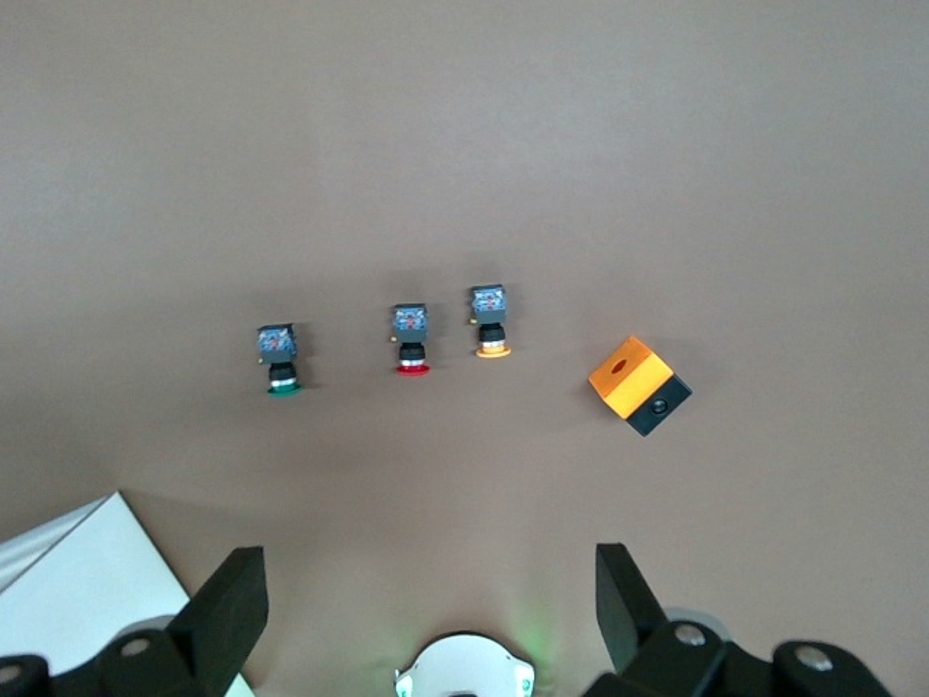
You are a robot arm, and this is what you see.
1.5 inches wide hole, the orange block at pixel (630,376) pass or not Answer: No
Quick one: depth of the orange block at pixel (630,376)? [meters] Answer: 0.58 meters
